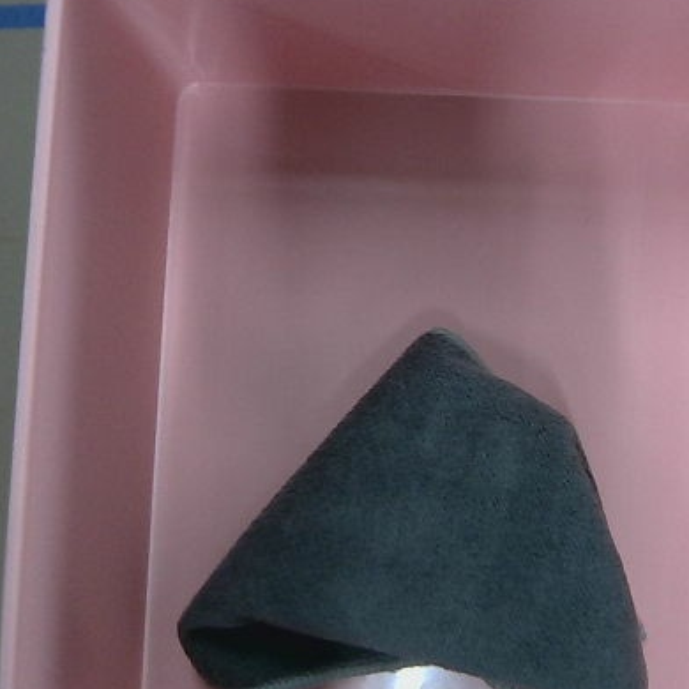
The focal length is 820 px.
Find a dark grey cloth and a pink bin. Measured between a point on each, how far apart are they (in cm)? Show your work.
Dark grey cloth: pixel (437, 536), depth: about 29.7 cm
Pink bin: pixel (598, 156), depth: about 33.9 cm
Gap in the image plane: about 16.2 cm
Depth gap = 33.9 - 29.7 = 4.2 cm
Straight-line distance = sqrt(gap in the image plane^2 + depth gap^2) = sqrt(16.2^2 + 4.2^2) = 16.7 cm
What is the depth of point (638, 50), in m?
0.301
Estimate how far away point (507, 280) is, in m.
0.335
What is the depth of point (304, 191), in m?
0.335
